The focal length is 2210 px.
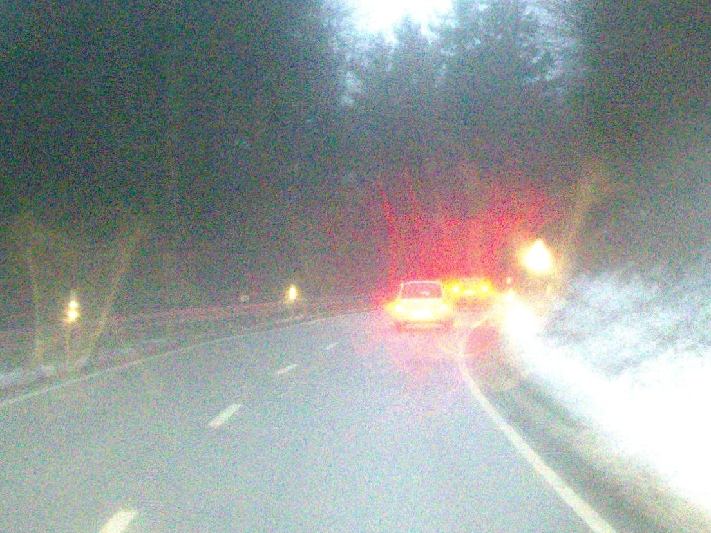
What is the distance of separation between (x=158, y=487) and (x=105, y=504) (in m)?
1.47

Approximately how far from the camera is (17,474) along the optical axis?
1702 centimetres

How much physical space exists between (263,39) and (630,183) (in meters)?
16.4

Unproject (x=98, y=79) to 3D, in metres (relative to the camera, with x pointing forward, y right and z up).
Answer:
(62.35, -7.27, 5.24)

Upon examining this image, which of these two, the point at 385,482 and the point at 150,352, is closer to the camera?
the point at 385,482

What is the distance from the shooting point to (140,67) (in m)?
66.8

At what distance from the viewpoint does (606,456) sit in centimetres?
1934

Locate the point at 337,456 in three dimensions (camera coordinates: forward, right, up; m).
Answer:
(19.14, -0.15, -1.64)

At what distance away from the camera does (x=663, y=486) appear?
16.0 meters

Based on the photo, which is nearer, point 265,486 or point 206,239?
point 265,486

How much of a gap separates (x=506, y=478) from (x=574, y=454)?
9.78 feet

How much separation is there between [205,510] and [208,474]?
278 centimetres

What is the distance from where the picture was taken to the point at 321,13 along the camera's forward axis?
62.0 metres

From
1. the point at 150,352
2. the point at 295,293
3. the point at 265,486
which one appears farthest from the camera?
the point at 295,293

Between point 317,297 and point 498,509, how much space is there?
6367cm

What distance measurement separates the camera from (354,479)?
56.1ft

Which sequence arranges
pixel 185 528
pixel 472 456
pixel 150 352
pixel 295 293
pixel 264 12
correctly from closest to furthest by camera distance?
1. pixel 185 528
2. pixel 472 456
3. pixel 150 352
4. pixel 264 12
5. pixel 295 293

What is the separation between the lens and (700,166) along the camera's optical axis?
2072 inches

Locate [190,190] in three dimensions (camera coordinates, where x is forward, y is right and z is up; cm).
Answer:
(6344, -472, 216)

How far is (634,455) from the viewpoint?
62.2 ft

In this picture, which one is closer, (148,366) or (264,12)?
(148,366)

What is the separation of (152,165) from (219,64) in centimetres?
392

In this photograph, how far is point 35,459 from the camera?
18.2 metres
